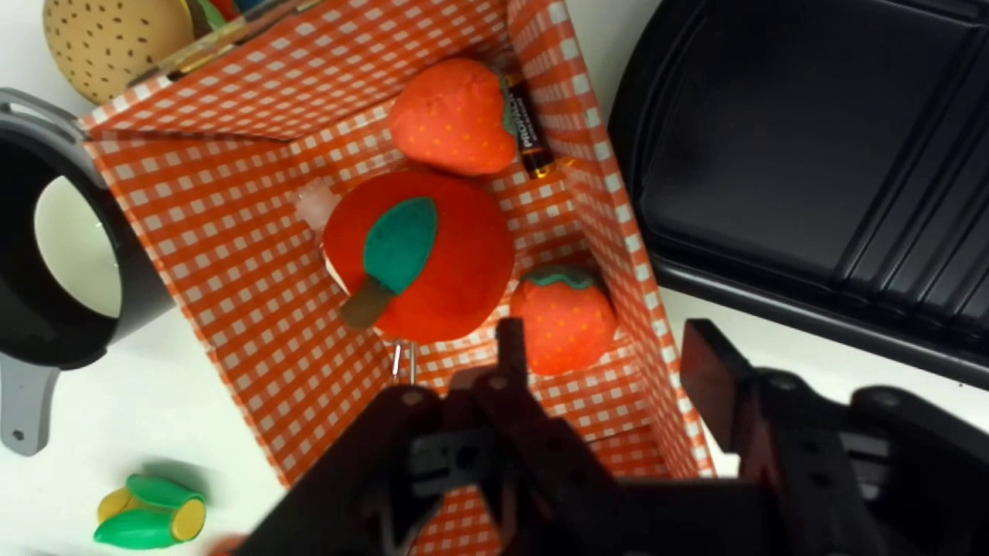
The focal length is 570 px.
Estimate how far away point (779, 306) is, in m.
0.259
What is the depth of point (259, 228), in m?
0.273
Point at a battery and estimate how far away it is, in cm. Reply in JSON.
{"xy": [533, 138], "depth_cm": 25.9}
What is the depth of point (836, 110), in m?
0.247
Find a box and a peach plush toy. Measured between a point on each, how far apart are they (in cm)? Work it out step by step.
Box: pixel (185, 231), depth: about 23.8 cm
Peach plush toy: pixel (470, 262), depth: about 23.3 cm
Gap in the image plane: about 12.1 cm
Depth gap = 23.8 - 23.3 = 0.5 cm
Total distance = sqrt(gap in the image plane^2 + depth gap^2) = sqrt(12.1^2 + 0.5^2) = 12.1 cm
